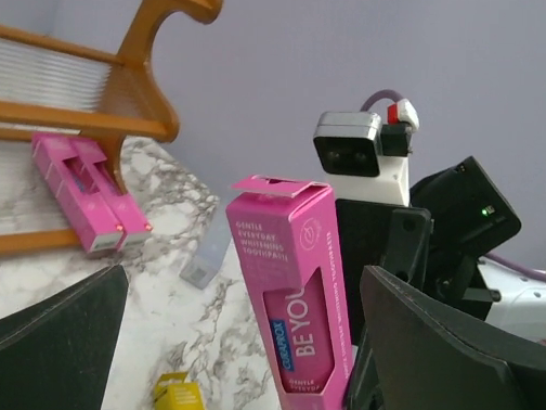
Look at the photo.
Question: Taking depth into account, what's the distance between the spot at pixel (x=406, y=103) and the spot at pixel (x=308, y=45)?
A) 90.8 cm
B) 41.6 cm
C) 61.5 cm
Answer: B) 41.6 cm

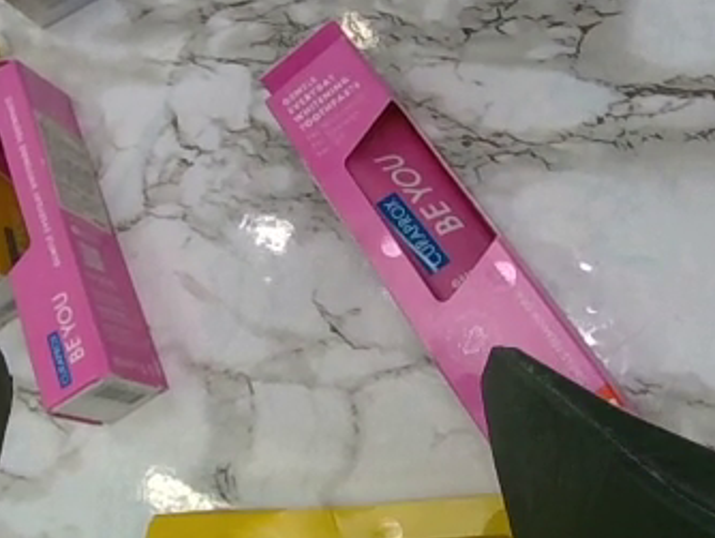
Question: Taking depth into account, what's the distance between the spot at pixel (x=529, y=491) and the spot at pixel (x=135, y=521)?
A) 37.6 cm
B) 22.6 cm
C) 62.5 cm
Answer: B) 22.6 cm

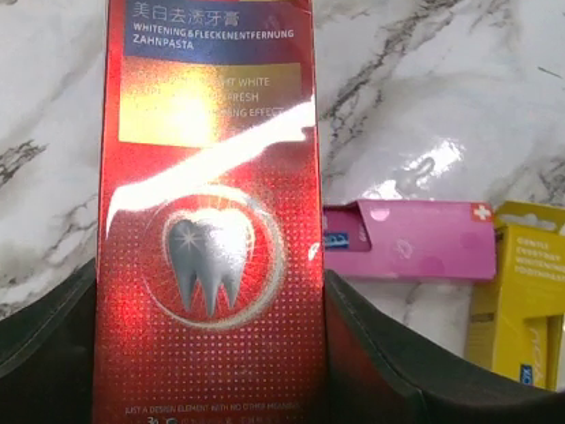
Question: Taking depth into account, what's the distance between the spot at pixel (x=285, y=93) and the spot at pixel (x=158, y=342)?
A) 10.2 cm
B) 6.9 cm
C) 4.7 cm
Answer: B) 6.9 cm

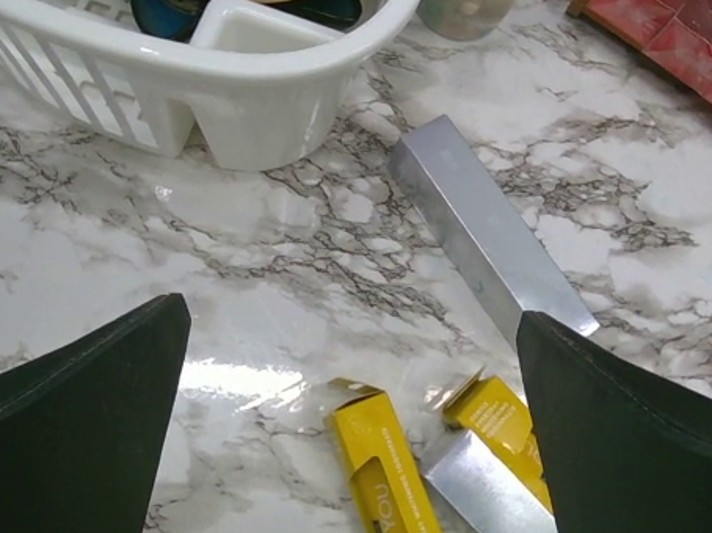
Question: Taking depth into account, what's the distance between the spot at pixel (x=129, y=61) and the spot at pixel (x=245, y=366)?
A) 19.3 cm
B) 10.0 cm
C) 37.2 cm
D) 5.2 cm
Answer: A) 19.3 cm

